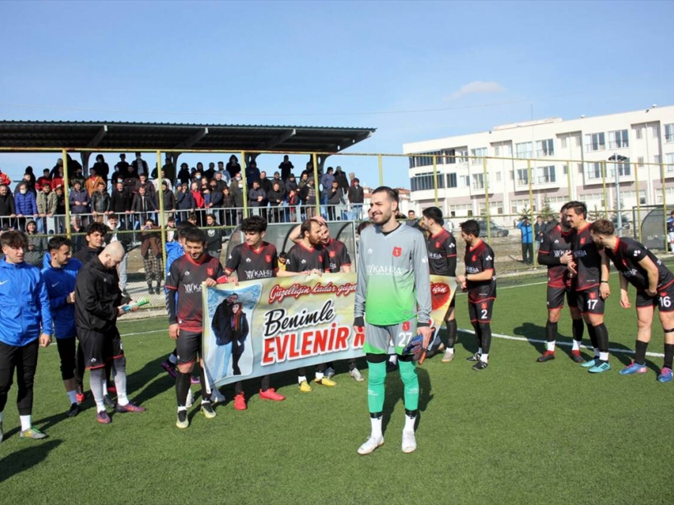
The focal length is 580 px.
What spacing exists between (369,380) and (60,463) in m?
2.78

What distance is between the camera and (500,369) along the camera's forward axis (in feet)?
24.6

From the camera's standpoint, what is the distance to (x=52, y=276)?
22.3ft

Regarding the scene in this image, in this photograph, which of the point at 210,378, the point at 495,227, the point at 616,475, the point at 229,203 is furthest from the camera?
the point at 495,227

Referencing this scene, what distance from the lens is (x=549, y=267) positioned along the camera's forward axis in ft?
26.6

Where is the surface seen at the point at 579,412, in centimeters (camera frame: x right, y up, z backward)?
(235, -155, -565)

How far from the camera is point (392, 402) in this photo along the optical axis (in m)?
6.37

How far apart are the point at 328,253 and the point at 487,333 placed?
2.38m

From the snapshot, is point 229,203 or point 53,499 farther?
point 229,203

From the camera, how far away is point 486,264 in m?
7.95

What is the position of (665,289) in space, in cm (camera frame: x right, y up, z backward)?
(379, -43, -675)

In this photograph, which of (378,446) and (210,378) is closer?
(378,446)

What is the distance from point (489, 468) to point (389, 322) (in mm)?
1371

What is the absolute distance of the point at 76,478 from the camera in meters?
4.63

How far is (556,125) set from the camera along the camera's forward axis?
2755 inches

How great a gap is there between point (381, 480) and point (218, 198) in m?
12.2

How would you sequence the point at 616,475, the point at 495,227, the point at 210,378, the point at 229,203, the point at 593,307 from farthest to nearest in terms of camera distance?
the point at 495,227 → the point at 229,203 → the point at 593,307 → the point at 210,378 → the point at 616,475

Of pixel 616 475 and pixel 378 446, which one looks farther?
pixel 378 446

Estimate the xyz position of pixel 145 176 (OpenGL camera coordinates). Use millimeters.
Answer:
(-4977, 1977, -14913)

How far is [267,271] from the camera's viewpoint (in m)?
6.99

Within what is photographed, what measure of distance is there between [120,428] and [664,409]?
17.6 feet

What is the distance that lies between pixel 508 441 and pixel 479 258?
3.45 metres

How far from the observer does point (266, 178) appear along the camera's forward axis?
57.0ft
